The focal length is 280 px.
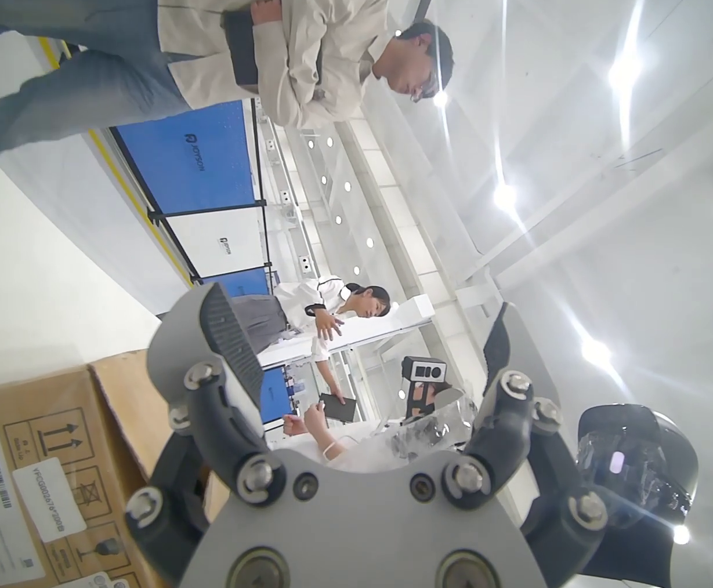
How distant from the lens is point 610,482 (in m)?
0.377

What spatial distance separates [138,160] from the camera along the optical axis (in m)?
2.220

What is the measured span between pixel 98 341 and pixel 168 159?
2501mm

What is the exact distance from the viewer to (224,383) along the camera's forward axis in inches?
3.08

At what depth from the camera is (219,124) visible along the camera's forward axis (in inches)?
85.59

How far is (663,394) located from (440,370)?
4500 mm

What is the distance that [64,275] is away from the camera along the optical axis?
15.56 inches

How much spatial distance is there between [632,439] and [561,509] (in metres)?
0.549

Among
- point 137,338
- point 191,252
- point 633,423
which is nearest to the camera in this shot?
point 633,423

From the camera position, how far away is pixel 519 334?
3.93 inches

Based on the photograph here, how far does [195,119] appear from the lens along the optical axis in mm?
2083

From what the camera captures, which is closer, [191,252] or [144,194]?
[144,194]

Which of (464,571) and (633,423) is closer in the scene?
(464,571)

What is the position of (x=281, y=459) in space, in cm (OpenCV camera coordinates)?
(-1.7, 3.8, 6.3)

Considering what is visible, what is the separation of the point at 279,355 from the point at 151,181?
439.9cm

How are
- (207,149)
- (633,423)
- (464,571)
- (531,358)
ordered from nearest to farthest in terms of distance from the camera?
(464,571) < (531,358) < (633,423) < (207,149)

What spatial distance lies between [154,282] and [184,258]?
984 mm

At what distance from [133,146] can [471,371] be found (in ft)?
18.680

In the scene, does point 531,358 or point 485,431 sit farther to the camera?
point 531,358

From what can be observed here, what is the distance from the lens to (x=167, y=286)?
2922 millimetres

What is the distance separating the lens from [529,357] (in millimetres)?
92

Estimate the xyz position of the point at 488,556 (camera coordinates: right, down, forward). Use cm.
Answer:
(2.3, 4.7, 4.6)

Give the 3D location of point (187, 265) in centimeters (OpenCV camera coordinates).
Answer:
(-220.0, -36.8, 361.1)
